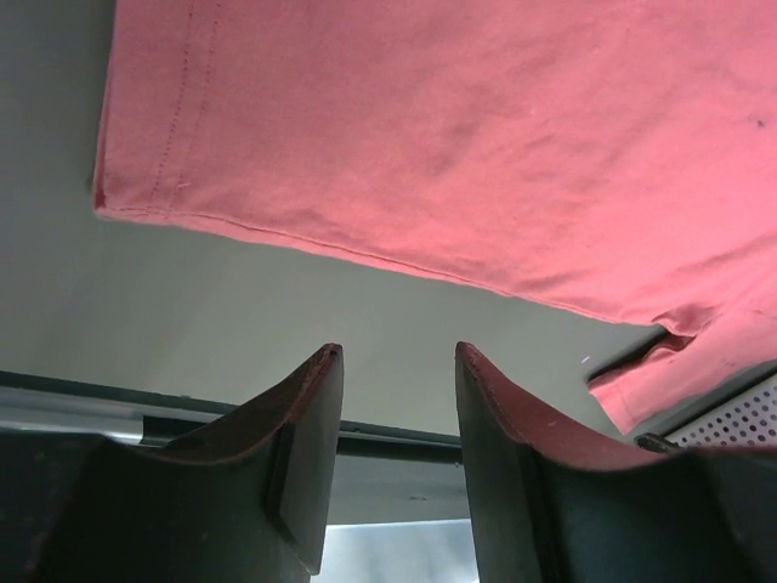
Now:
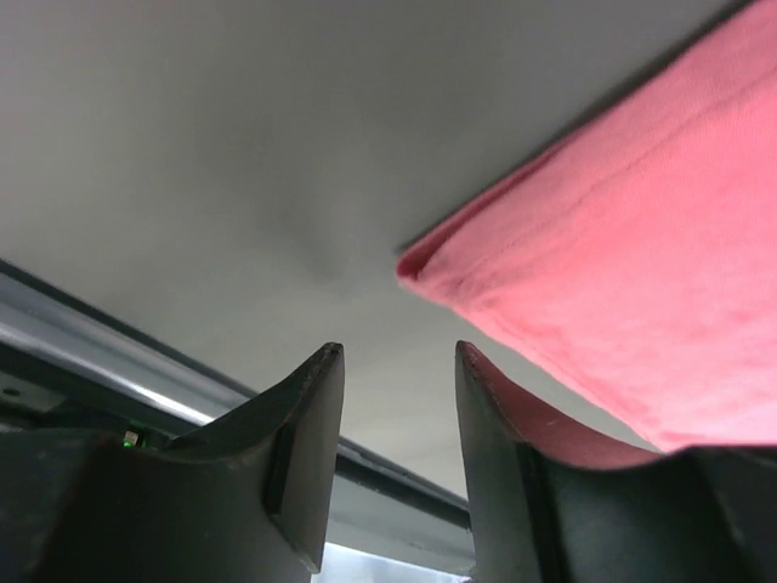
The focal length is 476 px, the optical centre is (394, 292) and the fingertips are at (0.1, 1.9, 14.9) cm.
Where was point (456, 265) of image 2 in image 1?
[134, 178]
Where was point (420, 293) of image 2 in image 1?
[124, 219]
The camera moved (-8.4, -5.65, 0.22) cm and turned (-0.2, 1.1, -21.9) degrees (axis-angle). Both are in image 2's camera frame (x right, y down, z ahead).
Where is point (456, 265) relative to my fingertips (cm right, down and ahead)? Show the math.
In image 1: (134, 178)
Lens distortion: small
Corrected for the turn = (134, 178) rotated by (0.2, -1.1, 21.9) degrees = (184, 84)
Parallax in x = 184 - 456 = -272 px
Pixels from centre = 184 - 394 = -210 px
Depth = (focal length * move right - pixels from centre * move ahead) / parallax = (476 * (-8.4) - (-210) * 0.22) / (-272) = (-3998.4 - (-46.2)) / (-272) = -3952.2 / (-272) = 14.5 cm
Right of the camera = (x - centre x) * depth / focal length = (456 - 394) * 14.5 / 476 = 1.9 cm
Down from the camera = (y - centre y) * depth / focal length = (265 - 292) * 14.5 / 476 = -0.8 cm
Offset = (right, down, depth) - fingertips = (1.9, -0.8, 14.5) - (0.1, 1.9, 14.9) = (1.8, -2.7, -0.4) cm
If I closed now, would that point be between the fingertips? no
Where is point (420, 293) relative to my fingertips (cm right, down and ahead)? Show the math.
In image 1: (124, 219)
Lens distortion: small
Corrected for the turn = (124, 219) rotated by (0.2, -1.1, 21.9) degrees = (160, 118)
Parallax in x = 160 - 420 = -260 px
Pixels from centre = 160 - 394 = -234 px
Depth = (focal length * move right - pixels from centre * move ahead) / parallax = (476 * (-8.4) - (-234) * 0.22) / (-260) = (-3998.4 - (-51.48)) / (-260) = -3946.92 / (-260) = 15.2 cm
Right of the camera = (x - centre x) * depth / focal length = (420 - 394) * 15.2 / 476 = 0.8 cm
Down from the camera = (y - centre y) * depth / focal length = (293 - 292) * 15.2 / 476 = 0.0 cm
Offset = (right, down, depth) - fingertips = (0.8, 0.0, 15.2) - (0.1, 1.9, 14.9) = (0.7, -1.9, 0.3) cm
If I closed now, would that point be between the fingertips? no
